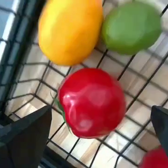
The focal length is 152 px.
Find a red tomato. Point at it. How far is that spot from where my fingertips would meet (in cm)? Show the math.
Where the fingertips would meet: pixel (102, 111), depth ≈ 11.0 cm
Red tomato: pixel (92, 102), depth ≈ 12.1 cm
Ahead = object depth - fingertip depth = 12.1 - 11.0 = 1.1 cm
Right of the fingertips ≈ -0.7 cm
Down from the fingertips ≈ -0.5 cm
Total distance = √(ahead² + right² + down²) = √(1.1² + (-0.7)² + (-0.5)²) = 1.4 cm
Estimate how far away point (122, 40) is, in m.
0.124
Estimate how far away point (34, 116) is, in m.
0.085
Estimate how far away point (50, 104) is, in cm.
21.3
